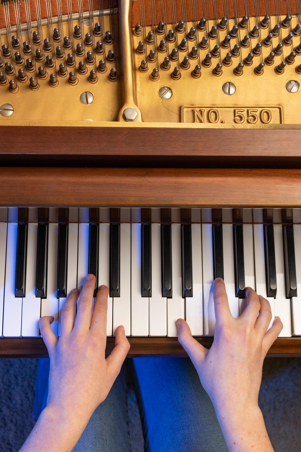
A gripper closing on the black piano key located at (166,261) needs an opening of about 0.5 inches.
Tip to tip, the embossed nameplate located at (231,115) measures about 5.1 inches.
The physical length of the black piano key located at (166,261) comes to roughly 3.8 inches.
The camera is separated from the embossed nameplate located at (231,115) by 25.6 inches.
